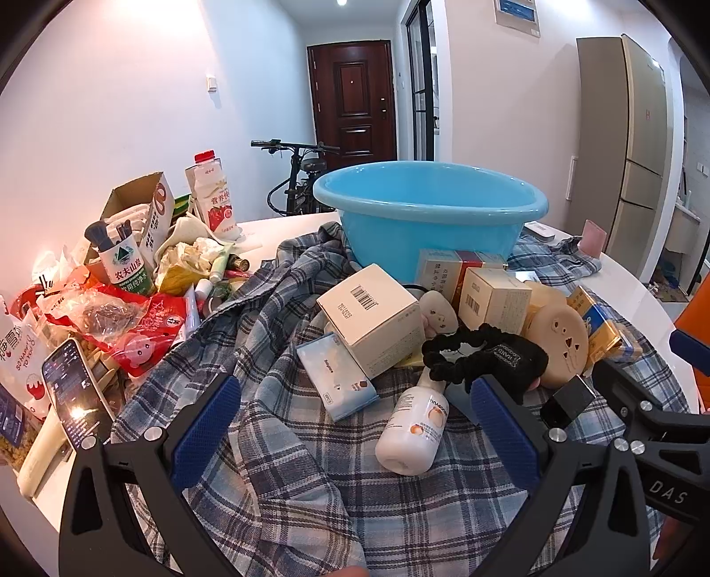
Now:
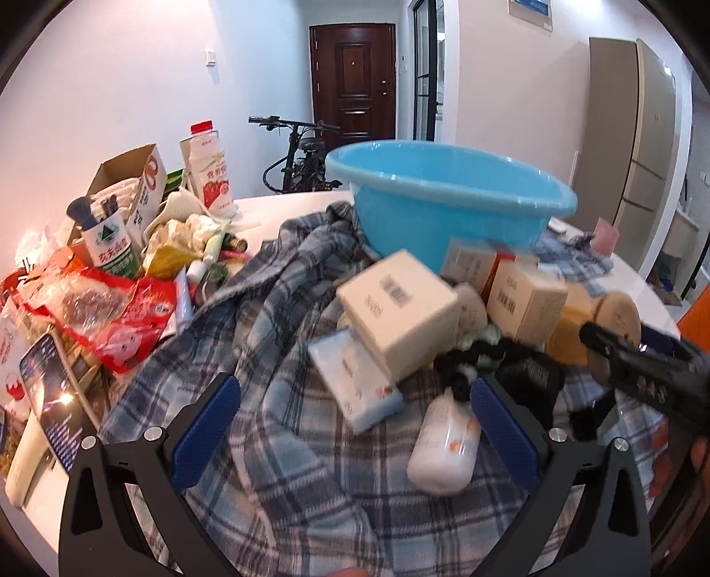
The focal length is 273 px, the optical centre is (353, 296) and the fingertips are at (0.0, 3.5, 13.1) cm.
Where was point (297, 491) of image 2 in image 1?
[281, 467]
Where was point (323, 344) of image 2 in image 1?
[309, 347]
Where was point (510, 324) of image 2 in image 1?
[475, 323]
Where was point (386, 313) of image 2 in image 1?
[355, 317]
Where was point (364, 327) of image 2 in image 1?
[337, 330]
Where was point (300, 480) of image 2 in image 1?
[283, 457]
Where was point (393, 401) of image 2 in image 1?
[367, 393]
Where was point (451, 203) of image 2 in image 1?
[421, 220]
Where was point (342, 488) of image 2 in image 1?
[321, 468]
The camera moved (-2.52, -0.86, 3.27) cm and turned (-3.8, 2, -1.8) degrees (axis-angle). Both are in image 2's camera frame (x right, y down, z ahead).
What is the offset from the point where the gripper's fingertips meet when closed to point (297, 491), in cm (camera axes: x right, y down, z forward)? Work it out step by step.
Same point in image 1: (281, 467)
Lens distortion: too large to triangulate
Depth ~ 12.4 cm
Right of the camera ~ -3.2 cm
Down from the camera ~ 11.1 cm
From the fingertips = (right, down, depth) - fingertips = (-3.2, 11.1, 12.4) - (0.0, 3.5, 13.1) = (-3.2, 7.6, -0.7) cm
Would closing now pinch that exact spot? no
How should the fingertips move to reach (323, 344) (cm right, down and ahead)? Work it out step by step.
Same point in image 1: (309, 347)
Lens distortion: small
Without the rotation = (309, 347) rotated by (3.8, -2, 1.8) degrees = (298, 327)
Shift in x = 298 - 323 = -25 px
Pixels from centre = 298 - 353 = -55 px
Depth = (focal length * move right - pixels from centre * move ahead) / shift = (273 * (-2.52) - (-55) * 3.27) / (-25) = (-687.96 - (-179.85)) / (-25) = -508.11 / (-25) = 20.3 cm
Right of the camera = (x - centre x) * depth / focal length = (323 - 353) * 20.3 / 273 = -2.2 cm
Down from the camera = (y - centre y) * depth / focal length = (344 - 296) * 20.3 / 273 = 3.6 cm
From the fingertips = (right, down, depth) - fingertips = (-2.2, 3.6, 20.3) - (0.0, 3.5, 13.1) = (-2.2, 0.1, 7.2) cm
Would closing now pinch that exact spot? no
